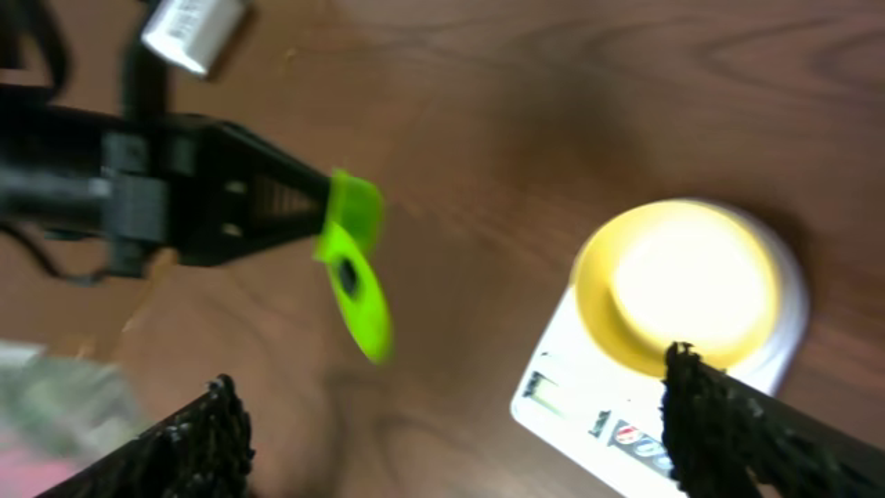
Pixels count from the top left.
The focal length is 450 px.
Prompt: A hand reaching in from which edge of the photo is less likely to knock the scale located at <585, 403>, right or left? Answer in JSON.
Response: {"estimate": "left"}

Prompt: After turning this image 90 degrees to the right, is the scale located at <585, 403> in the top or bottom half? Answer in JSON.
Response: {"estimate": "bottom"}

